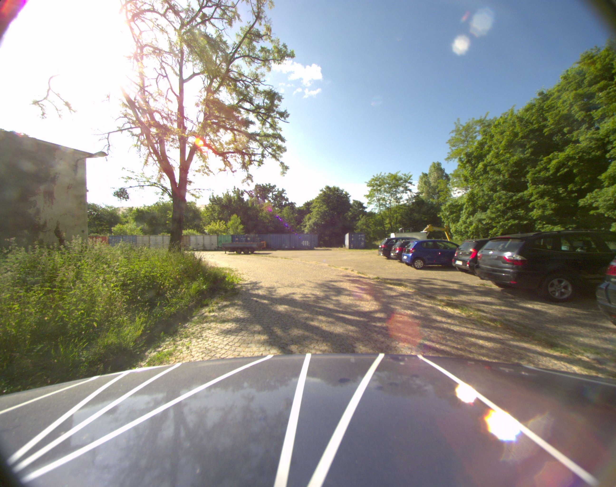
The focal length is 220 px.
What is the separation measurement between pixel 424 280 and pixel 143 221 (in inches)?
2742

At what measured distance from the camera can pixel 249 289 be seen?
7708 mm

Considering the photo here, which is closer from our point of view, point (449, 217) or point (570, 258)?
point (570, 258)

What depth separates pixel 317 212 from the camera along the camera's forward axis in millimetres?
48195

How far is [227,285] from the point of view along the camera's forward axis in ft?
27.3

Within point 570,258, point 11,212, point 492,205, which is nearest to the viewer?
point 570,258

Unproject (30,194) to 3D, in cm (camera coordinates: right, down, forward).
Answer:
(-1091, -199, 845)

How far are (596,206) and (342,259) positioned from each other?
16.8 m

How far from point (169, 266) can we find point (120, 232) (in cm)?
4987

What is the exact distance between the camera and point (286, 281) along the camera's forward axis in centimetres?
895

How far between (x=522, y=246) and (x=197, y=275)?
31.4 feet

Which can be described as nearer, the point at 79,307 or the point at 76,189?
the point at 79,307

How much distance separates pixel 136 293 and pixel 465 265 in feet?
34.2

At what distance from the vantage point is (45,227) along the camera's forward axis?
9.04 m

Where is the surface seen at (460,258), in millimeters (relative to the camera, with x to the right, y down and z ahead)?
(6249, 509, 8903)

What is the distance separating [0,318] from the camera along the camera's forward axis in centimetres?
272

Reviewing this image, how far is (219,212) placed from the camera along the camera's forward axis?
52.3m

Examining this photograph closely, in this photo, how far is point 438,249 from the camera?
34.7 ft

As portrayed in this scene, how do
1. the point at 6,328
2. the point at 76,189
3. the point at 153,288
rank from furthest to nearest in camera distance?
the point at 76,189 → the point at 153,288 → the point at 6,328

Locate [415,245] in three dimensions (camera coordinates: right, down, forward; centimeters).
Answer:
(535, -1, 1087)

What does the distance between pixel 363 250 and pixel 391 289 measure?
76.4 ft

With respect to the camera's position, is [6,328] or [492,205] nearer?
[6,328]

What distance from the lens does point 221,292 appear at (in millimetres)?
7156
